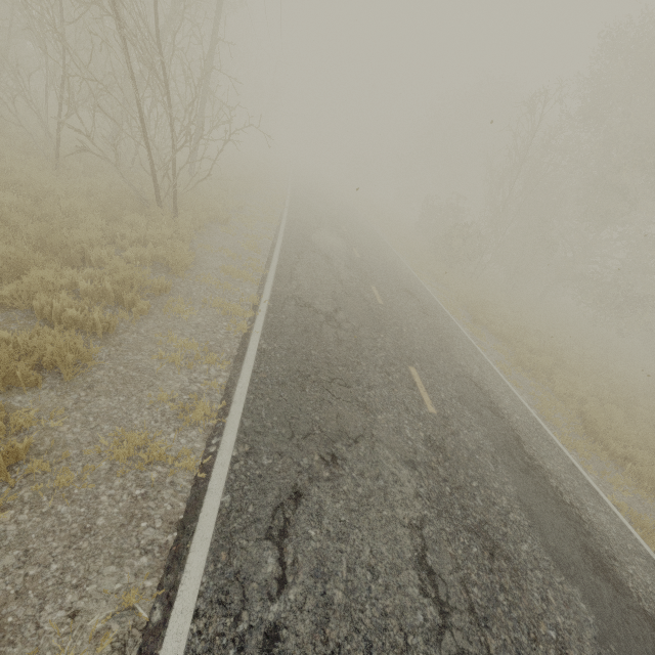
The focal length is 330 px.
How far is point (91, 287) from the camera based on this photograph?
5691mm

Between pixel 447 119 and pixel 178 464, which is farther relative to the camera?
pixel 447 119

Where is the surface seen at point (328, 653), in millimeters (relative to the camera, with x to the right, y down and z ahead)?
(4, 2733, 2746)

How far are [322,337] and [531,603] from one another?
5.26 m

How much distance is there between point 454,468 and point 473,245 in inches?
759

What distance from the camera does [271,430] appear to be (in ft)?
15.1

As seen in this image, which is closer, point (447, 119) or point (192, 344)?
point (192, 344)

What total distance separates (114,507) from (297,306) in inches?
224

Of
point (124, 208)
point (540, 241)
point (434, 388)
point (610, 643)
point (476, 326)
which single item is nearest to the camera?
point (610, 643)

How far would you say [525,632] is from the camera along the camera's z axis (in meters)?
3.46

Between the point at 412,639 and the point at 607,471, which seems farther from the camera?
the point at 607,471

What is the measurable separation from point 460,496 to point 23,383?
5.82m

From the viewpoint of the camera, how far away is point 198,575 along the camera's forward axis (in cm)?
291

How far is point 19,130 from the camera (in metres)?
12.0

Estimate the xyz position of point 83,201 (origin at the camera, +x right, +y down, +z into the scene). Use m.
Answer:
(-6.04, -3.13, 8.11)

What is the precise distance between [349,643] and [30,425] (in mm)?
3909

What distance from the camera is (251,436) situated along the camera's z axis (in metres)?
4.39

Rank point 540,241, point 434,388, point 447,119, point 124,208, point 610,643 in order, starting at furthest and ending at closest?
point 447,119 → point 540,241 → point 124,208 → point 434,388 → point 610,643

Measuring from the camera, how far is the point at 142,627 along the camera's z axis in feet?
8.50

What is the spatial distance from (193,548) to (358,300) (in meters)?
8.00

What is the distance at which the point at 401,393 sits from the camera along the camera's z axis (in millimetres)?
6539

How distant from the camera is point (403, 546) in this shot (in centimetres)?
379
